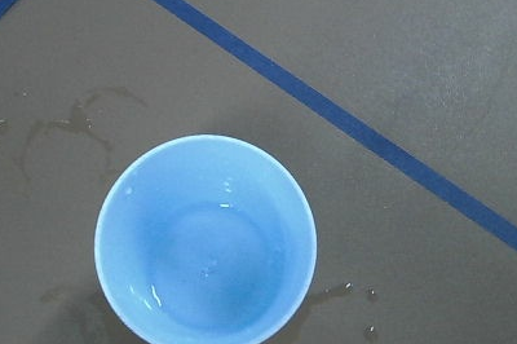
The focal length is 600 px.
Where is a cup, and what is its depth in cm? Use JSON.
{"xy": [204, 236], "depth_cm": 28.2}
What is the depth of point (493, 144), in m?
0.298
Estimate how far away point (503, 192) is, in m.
0.290
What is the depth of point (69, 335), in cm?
27.9
